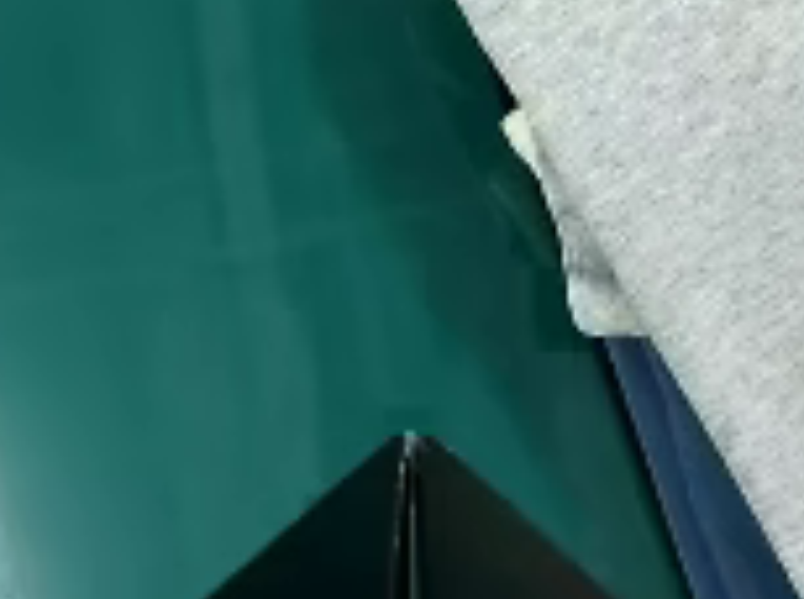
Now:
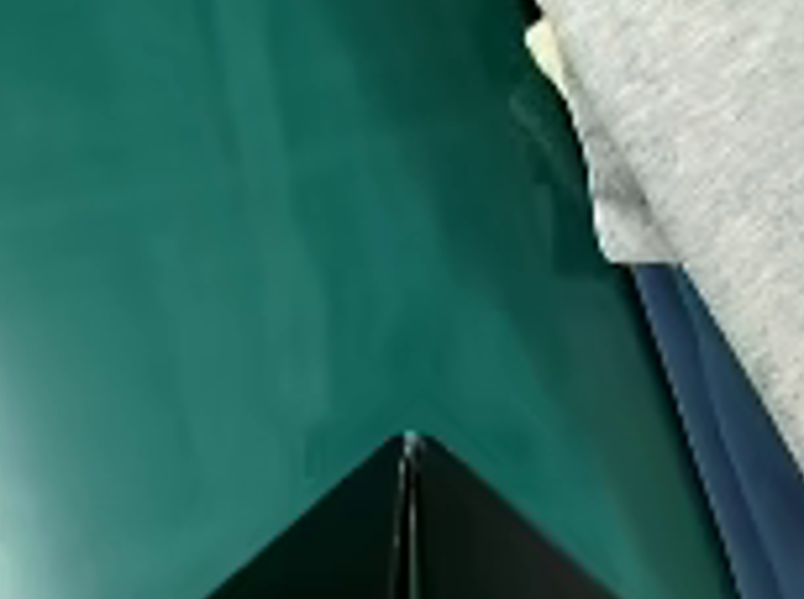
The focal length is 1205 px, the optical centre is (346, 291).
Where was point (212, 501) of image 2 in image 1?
[205, 561]
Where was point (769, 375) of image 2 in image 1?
[732, 439]
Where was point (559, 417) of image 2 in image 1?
[535, 479]
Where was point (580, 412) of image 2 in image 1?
[555, 474]
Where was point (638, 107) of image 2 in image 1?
[606, 189]
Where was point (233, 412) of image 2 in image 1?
[225, 475]
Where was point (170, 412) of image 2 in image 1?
[165, 475]
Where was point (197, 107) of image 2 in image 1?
[192, 186]
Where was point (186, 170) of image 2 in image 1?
[181, 245]
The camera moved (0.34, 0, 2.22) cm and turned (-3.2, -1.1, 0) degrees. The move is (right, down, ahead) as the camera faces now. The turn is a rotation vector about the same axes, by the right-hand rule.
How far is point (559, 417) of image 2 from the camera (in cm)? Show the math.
Same point in image 1: (535, 479)
Lens distortion: small
With the camera's turn undone = (535, 479) rotated by (3.2, 1.1, 0) degrees = (557, 411)
Parallax in y = 411 - 417 = -6 px, too small to triangulate
Depth ~ 39.6 cm
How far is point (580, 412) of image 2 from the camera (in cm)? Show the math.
Same point in image 1: (555, 474)
Lens distortion: small
With the camera's turn undone = (555, 474) rotated by (3.2, 1.1, 0) degrees = (577, 406)
Parallax in y = 406 - 412 = -6 px, too small to triangulate
Depth ~ 39.6 cm
